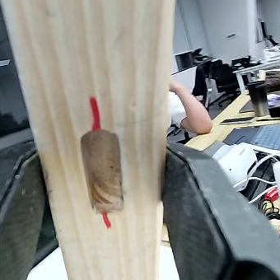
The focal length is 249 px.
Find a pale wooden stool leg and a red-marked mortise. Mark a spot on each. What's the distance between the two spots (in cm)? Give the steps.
Pale wooden stool leg: at (88, 40), depth ≈ 6.5 cm
Red-marked mortise: at (101, 172), depth ≈ 8.2 cm
Gap across the image ≈ 3.8 cm
Depth gap = 8.2 - 6.5 = 1.7 cm
Straight-line distance = √(gap across the image² + depth gap²) = √(3.8² + 1.7²) = 4.2 cm
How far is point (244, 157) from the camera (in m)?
0.602
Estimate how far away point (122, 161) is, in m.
0.080
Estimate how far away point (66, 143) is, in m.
0.077
